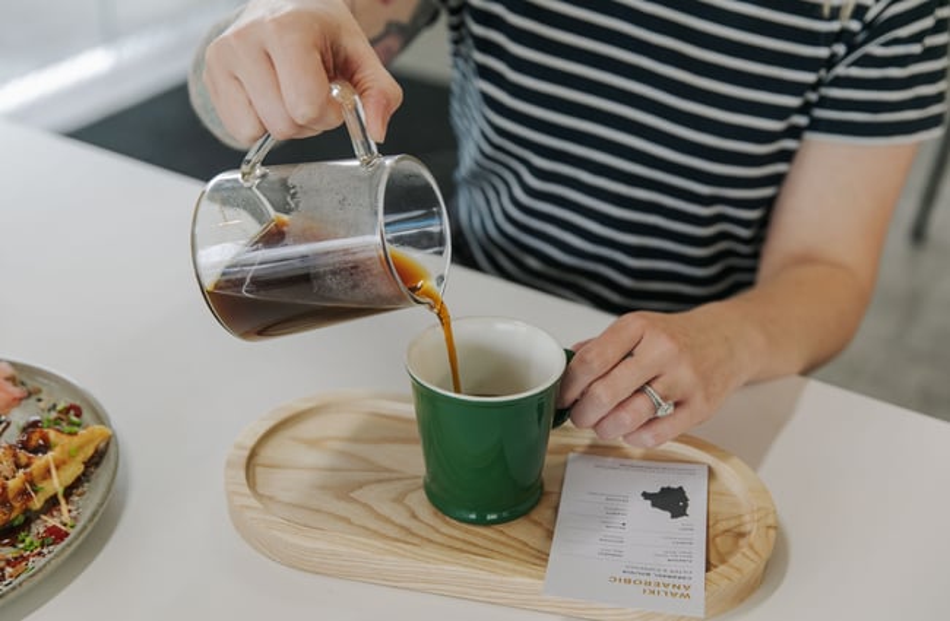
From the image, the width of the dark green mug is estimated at 77 mm.
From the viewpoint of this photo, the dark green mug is 759 mm away.
